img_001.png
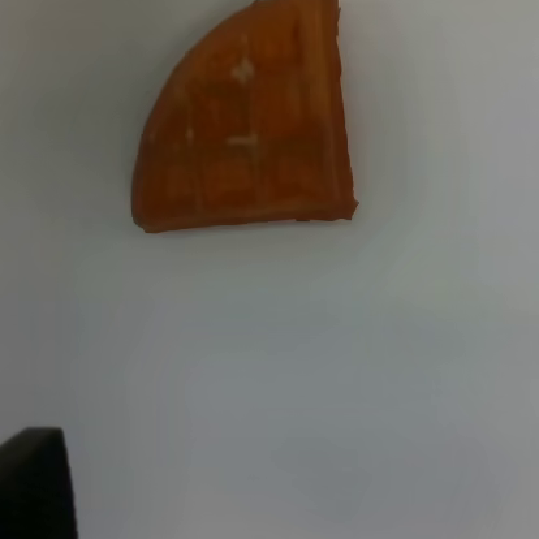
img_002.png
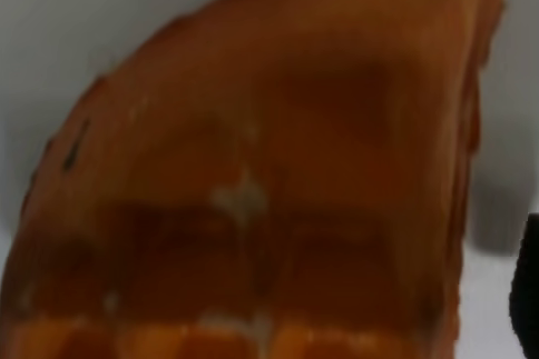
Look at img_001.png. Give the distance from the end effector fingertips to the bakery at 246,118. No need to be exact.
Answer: 8 inches
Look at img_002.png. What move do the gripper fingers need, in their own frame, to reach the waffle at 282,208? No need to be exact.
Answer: 0 inches to the right, then 1 inch up, then 1 inch back
